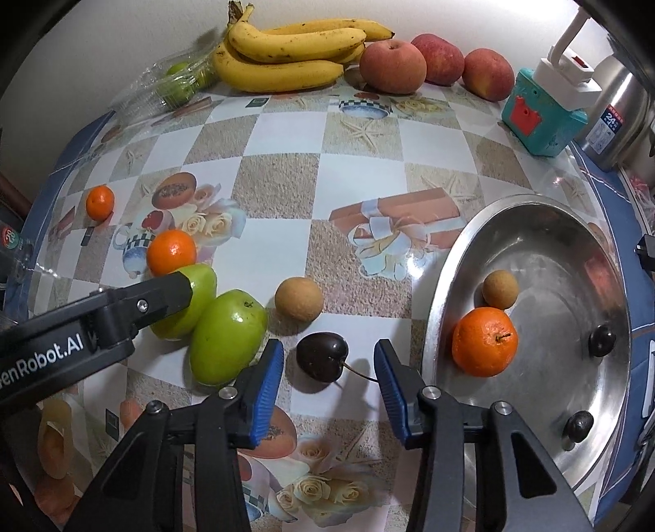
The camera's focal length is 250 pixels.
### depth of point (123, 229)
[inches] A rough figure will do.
approx. 7in

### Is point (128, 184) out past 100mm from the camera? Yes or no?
yes

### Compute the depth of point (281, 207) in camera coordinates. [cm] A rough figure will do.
approx. 17cm

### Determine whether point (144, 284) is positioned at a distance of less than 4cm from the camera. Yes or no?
no

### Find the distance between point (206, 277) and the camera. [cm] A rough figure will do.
approx. 13cm

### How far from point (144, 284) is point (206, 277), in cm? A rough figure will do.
approx. 4cm

